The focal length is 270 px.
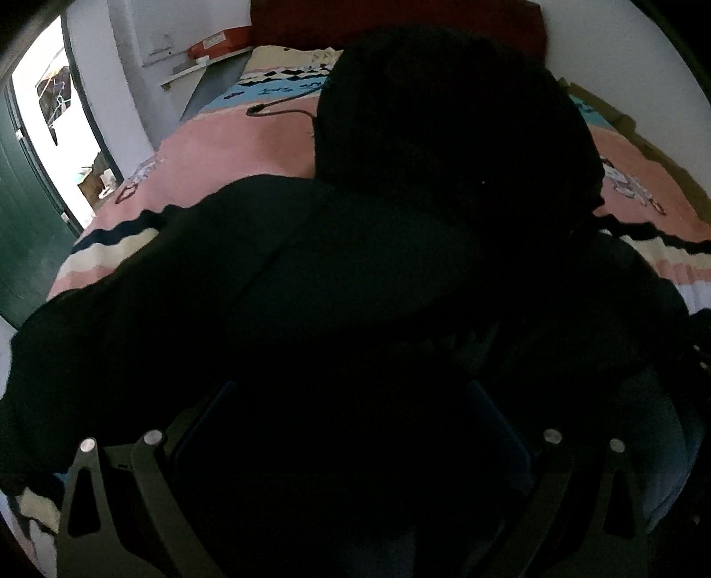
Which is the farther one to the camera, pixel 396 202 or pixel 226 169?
pixel 226 169

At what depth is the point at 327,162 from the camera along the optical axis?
0.639 feet

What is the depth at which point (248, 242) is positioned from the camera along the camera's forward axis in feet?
0.480

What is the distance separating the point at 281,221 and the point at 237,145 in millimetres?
311

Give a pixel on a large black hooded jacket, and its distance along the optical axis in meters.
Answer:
(355, 266), 0.142 meters

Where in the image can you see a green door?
(26, 213)

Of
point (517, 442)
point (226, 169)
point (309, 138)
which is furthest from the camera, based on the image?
point (309, 138)

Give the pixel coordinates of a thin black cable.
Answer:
(257, 110)

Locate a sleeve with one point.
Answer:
(89, 329)

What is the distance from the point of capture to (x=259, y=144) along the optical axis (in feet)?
1.120

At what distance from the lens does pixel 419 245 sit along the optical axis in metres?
0.151

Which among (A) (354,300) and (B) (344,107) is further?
(B) (344,107)

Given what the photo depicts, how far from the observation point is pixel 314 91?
58.3 cm

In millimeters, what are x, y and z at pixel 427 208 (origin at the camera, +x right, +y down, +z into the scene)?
(49, -60, 167)

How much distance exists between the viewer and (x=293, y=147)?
0.325m

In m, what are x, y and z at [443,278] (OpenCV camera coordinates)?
(0.049, -0.012, 0.141)

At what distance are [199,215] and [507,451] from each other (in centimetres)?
20.1

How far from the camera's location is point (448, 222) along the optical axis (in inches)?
6.42

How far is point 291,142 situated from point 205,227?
0.261 m

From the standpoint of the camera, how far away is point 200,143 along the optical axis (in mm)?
395

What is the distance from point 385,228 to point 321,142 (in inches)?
4.02
